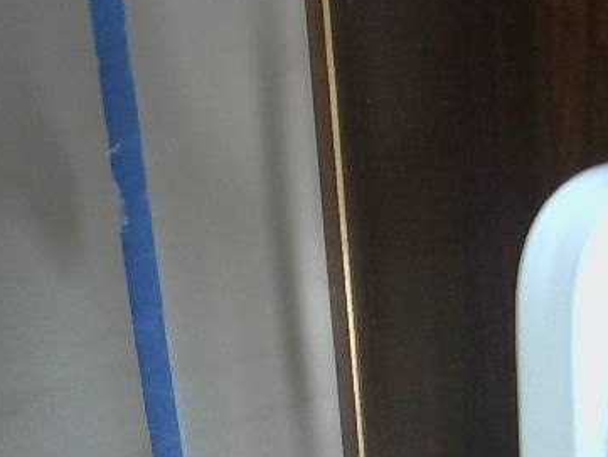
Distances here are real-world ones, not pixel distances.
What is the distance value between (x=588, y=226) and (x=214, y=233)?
0.154 m

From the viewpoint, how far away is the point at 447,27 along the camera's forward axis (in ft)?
0.631

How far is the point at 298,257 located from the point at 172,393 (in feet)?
0.203

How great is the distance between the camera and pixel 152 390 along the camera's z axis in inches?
9.80

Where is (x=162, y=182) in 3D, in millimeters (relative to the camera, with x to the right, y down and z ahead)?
(-44, -14, 242)

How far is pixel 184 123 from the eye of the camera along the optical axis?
0.798ft

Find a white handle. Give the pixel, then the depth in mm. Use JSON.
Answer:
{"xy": [571, 400], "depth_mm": 118}

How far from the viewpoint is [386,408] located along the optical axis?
0.824ft

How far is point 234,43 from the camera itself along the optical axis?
0.247m

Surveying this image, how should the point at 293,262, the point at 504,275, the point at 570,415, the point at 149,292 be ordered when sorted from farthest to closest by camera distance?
the point at 293,262, the point at 149,292, the point at 504,275, the point at 570,415

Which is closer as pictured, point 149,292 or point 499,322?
point 499,322

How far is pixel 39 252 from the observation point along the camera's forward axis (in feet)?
0.748

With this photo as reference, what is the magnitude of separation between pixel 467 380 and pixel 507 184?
5.8cm

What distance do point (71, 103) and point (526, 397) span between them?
15.8 centimetres

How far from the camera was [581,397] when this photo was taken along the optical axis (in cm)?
11.7

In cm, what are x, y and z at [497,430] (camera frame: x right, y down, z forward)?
(5.0, 5.2, 20.2)

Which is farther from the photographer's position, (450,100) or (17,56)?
(17,56)

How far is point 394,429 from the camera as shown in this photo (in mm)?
249
